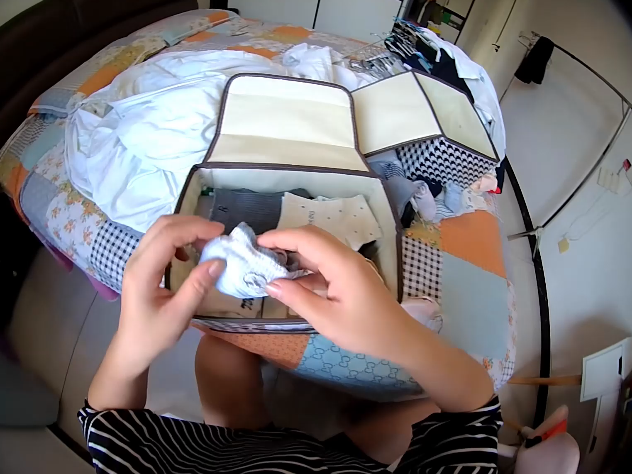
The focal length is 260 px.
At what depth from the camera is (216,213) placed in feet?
0.968

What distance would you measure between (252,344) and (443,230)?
18.21 inches

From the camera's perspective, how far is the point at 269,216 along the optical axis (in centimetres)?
33.0

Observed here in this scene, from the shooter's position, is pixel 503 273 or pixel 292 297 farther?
pixel 503 273

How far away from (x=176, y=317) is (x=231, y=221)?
16.5 cm

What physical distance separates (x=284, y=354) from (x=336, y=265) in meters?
0.258

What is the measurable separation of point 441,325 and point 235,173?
384mm

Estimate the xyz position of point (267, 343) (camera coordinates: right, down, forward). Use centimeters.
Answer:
(-7.2, 16.5, 36.5)

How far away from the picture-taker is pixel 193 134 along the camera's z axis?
0.354 metres

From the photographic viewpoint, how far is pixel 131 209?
0.366m

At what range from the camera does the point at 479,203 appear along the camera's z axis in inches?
23.90

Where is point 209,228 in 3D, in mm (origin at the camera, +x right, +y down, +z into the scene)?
(-76, -6, 172)

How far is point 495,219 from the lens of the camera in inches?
23.94

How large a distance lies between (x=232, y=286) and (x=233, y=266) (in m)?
0.018

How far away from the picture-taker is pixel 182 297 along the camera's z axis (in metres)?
0.163

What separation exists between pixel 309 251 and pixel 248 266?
1.88 inches

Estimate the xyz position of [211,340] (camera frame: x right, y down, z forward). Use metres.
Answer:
(-0.178, 0.183, 0.391)

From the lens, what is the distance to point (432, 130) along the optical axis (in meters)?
0.433

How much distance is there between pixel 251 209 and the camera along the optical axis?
1.077ft
